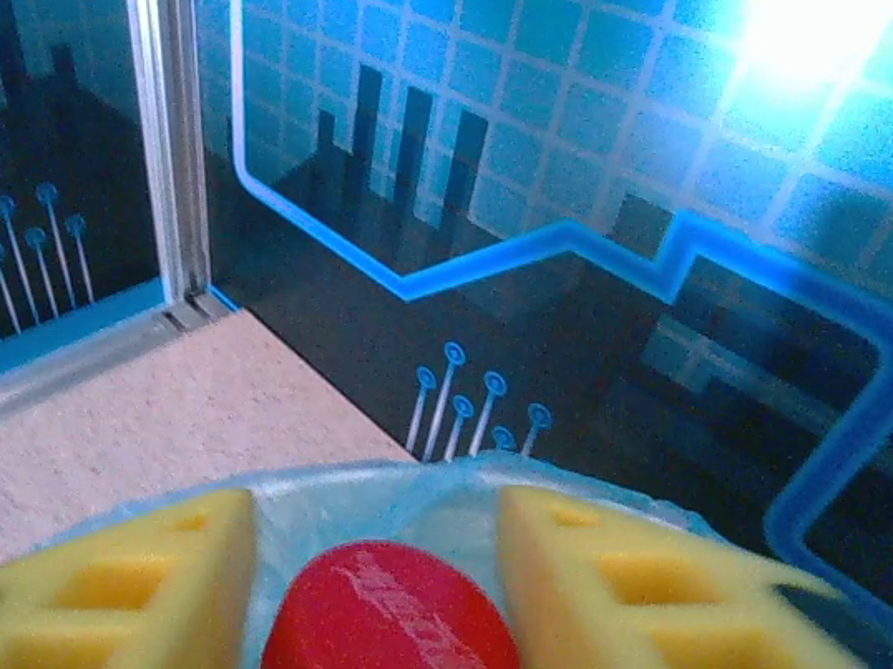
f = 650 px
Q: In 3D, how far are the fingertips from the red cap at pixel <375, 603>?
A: Roughly 1.7 cm.
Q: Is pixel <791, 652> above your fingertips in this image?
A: No.
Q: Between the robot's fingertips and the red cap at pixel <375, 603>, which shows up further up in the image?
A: The robot's fingertips.
